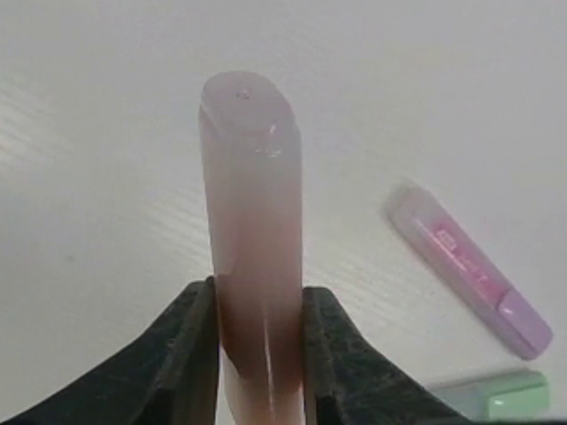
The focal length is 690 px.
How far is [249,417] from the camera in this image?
0.14 meters

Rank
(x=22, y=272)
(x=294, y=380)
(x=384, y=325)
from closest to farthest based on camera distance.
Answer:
(x=294, y=380)
(x=22, y=272)
(x=384, y=325)

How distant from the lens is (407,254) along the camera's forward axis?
1.135 feet

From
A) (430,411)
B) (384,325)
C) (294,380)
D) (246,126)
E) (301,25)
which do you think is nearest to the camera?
(430,411)

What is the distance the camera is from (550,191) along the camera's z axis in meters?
0.38

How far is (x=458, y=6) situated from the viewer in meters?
0.35

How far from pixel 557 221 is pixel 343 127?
0.14 metres

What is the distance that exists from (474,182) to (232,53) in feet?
0.47

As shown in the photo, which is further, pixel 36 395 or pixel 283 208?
pixel 36 395

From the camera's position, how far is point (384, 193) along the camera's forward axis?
33.9 cm

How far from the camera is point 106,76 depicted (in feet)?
0.94

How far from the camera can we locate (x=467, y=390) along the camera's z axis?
353 mm

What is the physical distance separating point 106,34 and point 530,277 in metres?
0.25

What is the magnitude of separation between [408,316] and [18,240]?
188 mm

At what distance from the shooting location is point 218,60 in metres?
0.31

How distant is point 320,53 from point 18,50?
13.2cm

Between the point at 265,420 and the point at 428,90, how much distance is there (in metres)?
0.24

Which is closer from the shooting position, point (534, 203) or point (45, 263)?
point (45, 263)

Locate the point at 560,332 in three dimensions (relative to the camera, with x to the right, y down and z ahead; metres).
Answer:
(0.157, 0.068, 0.387)

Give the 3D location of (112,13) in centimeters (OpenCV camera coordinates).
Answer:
(-7.1, -8.3, 28.7)

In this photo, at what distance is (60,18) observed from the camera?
28.0 cm

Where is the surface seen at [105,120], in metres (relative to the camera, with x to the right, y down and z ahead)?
(-0.074, -0.038, 0.288)

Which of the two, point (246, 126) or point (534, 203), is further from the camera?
point (534, 203)
